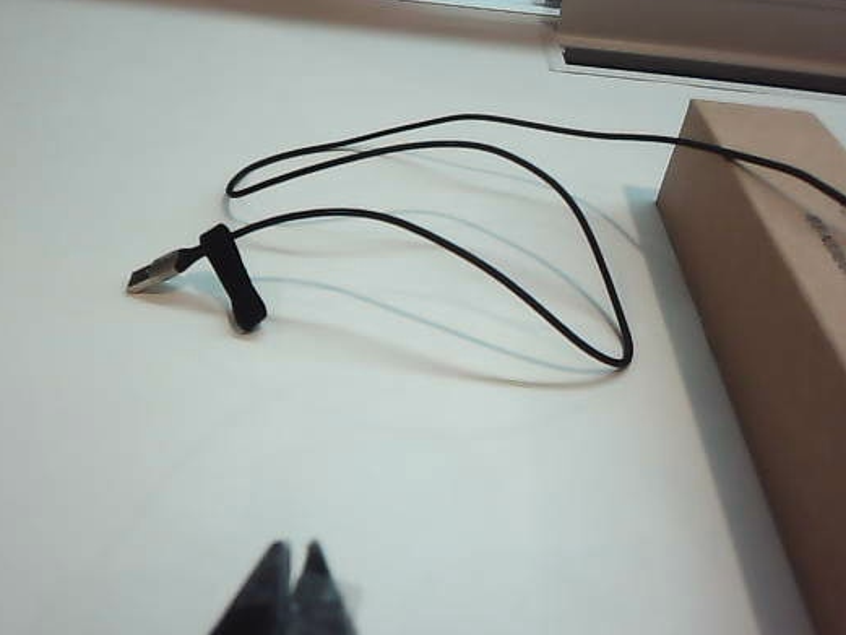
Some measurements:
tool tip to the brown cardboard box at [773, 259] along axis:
192mm
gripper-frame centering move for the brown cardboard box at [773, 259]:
right by 166mm, then down by 56mm
